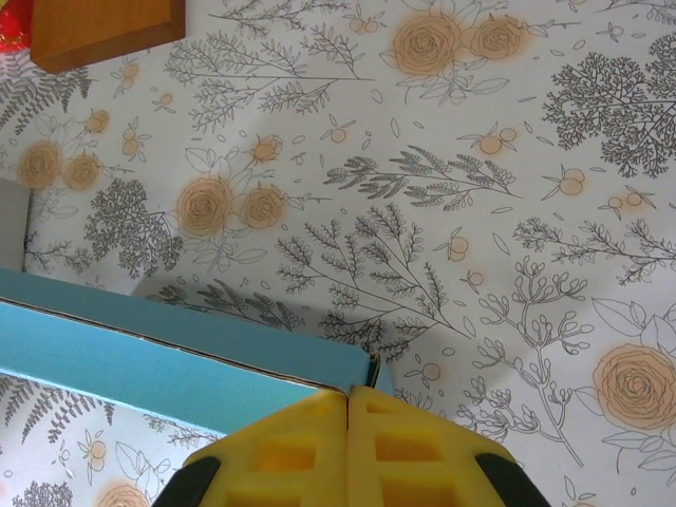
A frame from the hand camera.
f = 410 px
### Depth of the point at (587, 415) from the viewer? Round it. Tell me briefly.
0.20 m, roughly.

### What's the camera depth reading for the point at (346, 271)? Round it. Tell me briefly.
Looks like 0.24 m.

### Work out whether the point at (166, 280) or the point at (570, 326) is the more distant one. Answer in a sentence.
The farther one is the point at (166, 280).

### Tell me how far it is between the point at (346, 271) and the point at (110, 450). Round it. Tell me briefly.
Best guess: 0.18 m.

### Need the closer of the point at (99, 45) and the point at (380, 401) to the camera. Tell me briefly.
The point at (380, 401), by the look of it.

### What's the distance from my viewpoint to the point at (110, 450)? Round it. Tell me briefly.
Depth: 0.25 m.

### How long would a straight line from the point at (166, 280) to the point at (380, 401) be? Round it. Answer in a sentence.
It comes to 0.22 m.

